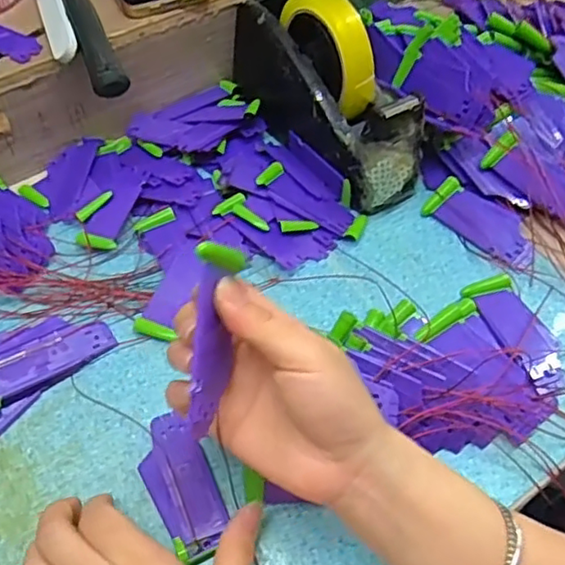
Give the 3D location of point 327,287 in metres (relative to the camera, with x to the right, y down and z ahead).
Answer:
(0.032, 0.004, 0.449)

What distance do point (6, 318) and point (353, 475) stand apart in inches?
10.53

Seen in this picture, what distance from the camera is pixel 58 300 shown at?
1.422ft

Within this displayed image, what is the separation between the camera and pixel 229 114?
534 millimetres

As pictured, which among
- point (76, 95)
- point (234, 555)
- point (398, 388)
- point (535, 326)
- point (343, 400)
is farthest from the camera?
point (76, 95)

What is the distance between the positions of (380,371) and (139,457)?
153 millimetres

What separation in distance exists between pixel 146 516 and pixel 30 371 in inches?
4.69

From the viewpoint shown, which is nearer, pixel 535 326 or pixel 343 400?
pixel 343 400

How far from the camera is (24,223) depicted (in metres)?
0.450

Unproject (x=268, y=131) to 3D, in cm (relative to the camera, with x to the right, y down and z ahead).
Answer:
(-1.3, -13.0, 54.4)

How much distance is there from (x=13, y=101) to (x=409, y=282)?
1.054 feet

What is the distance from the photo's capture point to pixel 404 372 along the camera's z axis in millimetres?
376

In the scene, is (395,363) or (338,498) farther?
(395,363)

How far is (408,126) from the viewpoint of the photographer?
17.68 inches

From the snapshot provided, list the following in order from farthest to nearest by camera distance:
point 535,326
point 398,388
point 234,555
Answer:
point 535,326
point 398,388
point 234,555

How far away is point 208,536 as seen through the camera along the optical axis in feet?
1.102

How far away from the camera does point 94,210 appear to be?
47.3 cm

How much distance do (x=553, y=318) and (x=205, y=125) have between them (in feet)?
1.017

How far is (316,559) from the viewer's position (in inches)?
13.19

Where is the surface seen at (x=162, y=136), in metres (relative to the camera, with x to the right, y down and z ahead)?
(-0.100, -0.121, 0.521)

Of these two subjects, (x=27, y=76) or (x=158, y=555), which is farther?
(x=27, y=76)

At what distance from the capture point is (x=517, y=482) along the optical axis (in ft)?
1.197

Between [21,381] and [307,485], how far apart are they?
7.84 inches
